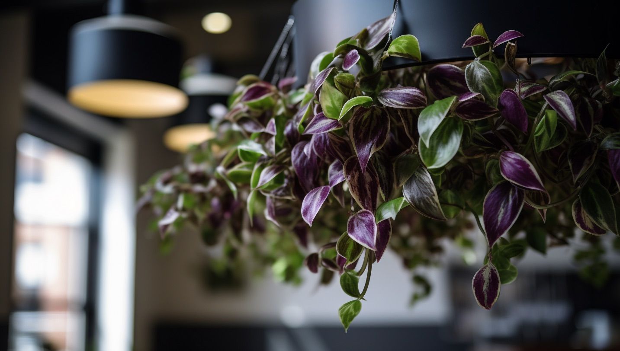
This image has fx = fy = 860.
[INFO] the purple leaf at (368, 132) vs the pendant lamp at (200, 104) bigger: The pendant lamp
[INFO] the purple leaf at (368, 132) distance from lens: 2.4 ft
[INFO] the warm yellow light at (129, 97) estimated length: 1.1 ft
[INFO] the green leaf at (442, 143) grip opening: 0.1 ft
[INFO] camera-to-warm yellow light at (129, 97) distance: 7.9 ft
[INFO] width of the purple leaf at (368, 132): 0.1 ft
